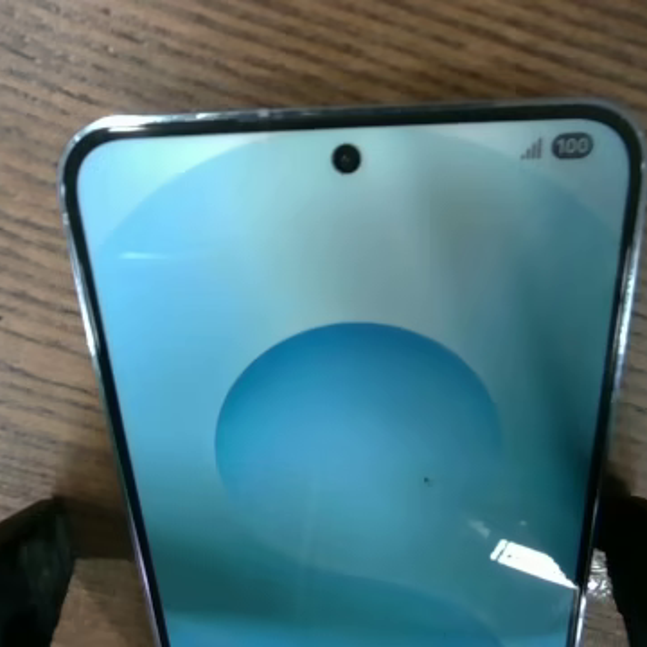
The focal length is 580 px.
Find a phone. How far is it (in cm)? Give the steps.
Position in the image: (353, 266)
Endpoints: (97, 373), (617, 373)
Span in pixels = 617 - 97 = 520 px
Real span ≈ 7.5 cm
Distance from the camera = focal length × real span / span in pixels = 580 × 7.5 / 520 = 8.4 cm
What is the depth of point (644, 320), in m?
0.088
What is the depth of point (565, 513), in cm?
9.0
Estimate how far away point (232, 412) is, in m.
0.083
